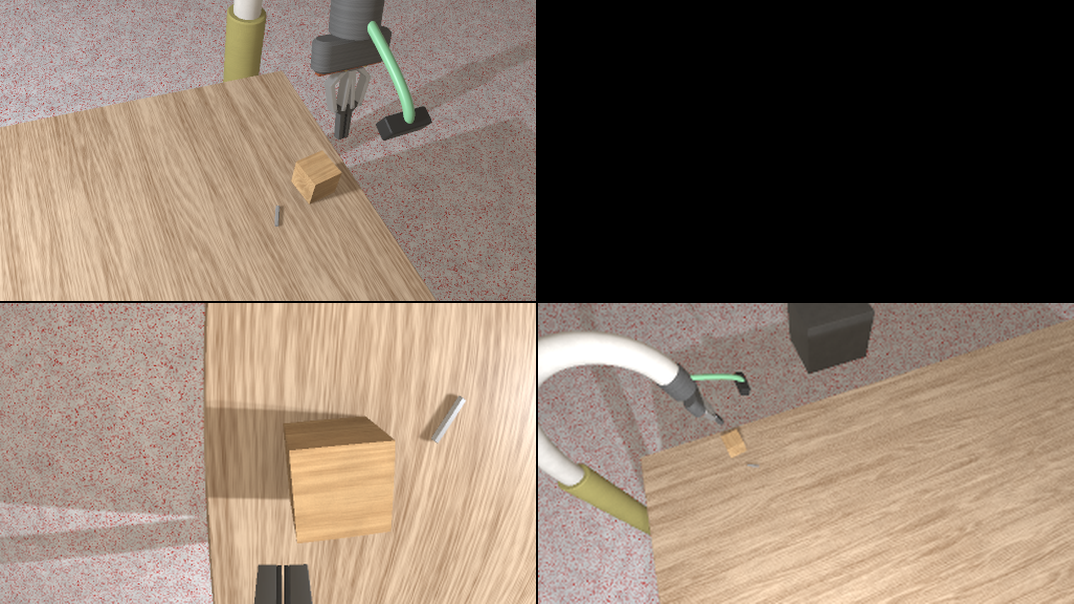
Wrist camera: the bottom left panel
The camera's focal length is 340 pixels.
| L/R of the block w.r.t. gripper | Right |
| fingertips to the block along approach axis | 2.1 inches |
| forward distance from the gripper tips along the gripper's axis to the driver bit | 4.2 inches |
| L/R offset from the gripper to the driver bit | 4.4 inches right |
